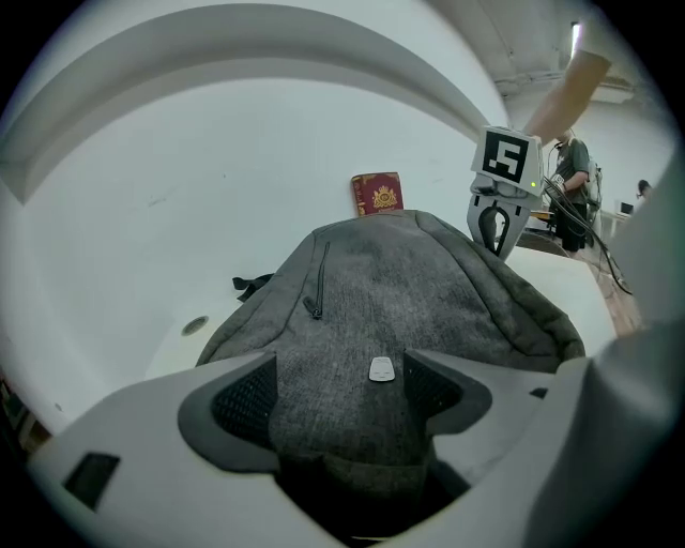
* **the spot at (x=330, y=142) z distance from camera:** 40.2cm
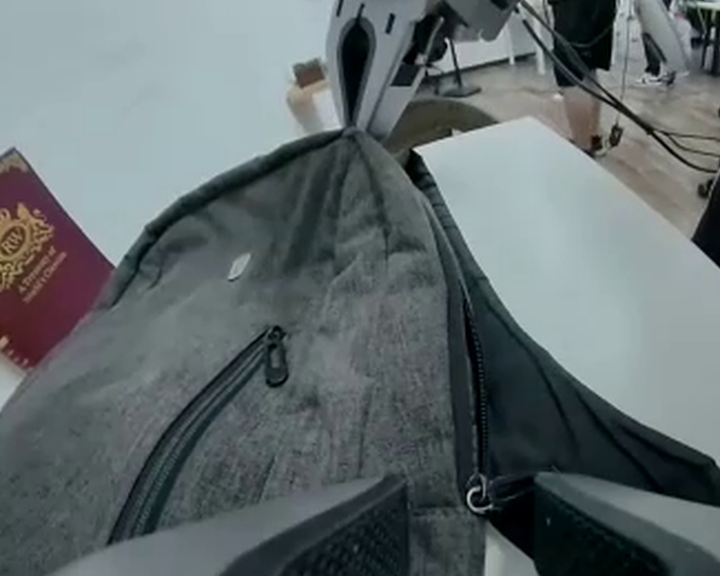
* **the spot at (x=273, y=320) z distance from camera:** 19.4cm
